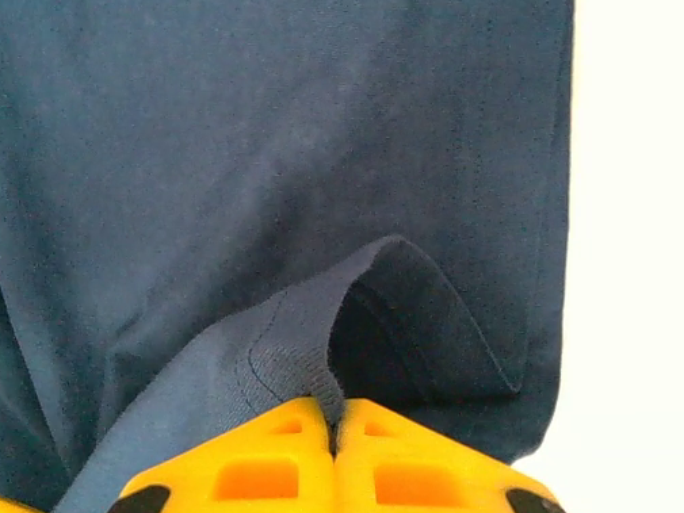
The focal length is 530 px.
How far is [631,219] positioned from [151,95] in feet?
0.507

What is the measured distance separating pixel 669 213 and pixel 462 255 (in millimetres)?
57

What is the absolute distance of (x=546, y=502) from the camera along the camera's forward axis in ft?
0.205

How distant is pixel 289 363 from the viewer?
0.104 meters

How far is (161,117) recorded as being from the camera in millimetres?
178

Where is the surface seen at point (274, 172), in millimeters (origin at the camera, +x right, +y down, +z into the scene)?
(-22, -27, 168)

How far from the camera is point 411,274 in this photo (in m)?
0.160

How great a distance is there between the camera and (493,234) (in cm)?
15.8

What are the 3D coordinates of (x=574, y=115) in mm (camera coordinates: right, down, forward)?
(64, -39, 146)

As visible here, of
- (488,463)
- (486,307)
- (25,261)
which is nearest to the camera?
(488,463)

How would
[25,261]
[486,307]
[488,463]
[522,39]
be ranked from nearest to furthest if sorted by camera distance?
[488,463] → [522,39] → [486,307] → [25,261]

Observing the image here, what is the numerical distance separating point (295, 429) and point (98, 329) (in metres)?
0.149

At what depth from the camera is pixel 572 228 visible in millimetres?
154

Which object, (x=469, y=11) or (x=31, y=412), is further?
(x=31, y=412)

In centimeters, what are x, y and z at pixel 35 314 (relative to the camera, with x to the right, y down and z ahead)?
(-11.9, 2.3, 20.3)

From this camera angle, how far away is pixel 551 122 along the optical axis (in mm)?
147

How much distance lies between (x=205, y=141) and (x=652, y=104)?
13.3 centimetres

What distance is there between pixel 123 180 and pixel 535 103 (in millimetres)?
138

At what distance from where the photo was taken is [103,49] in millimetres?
177

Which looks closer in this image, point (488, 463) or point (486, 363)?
point (488, 463)

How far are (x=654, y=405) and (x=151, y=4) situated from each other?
20.1 cm

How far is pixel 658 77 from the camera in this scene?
138 millimetres

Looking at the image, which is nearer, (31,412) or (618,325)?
(618,325)
